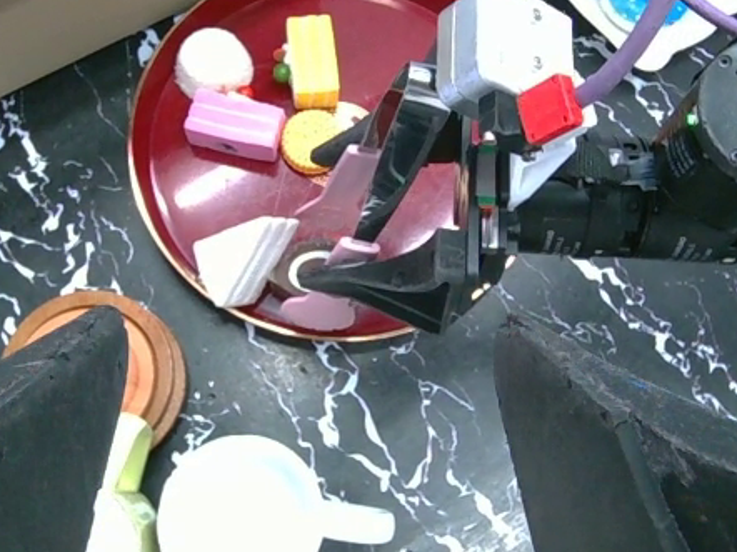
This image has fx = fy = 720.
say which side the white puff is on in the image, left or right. Left.
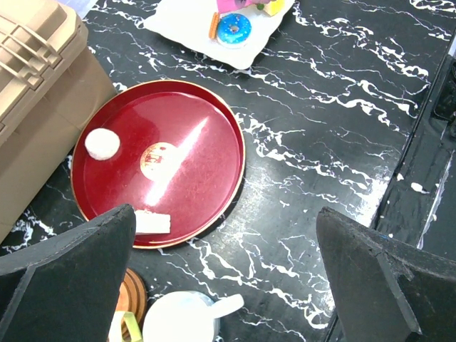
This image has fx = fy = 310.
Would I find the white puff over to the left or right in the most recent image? Left.
